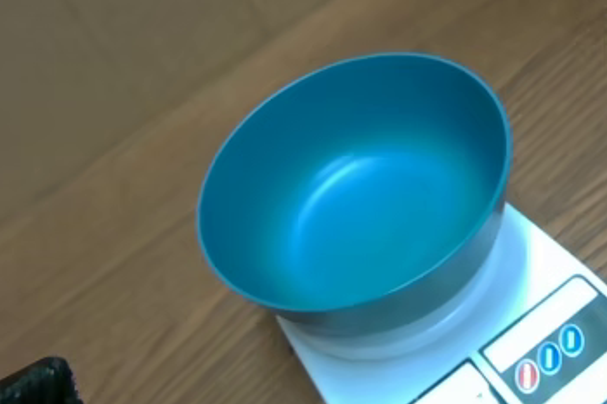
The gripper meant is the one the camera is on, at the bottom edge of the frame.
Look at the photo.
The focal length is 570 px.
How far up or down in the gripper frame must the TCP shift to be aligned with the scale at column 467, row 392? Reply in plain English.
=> Target offset 0.140 m down.
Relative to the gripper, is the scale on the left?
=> nope
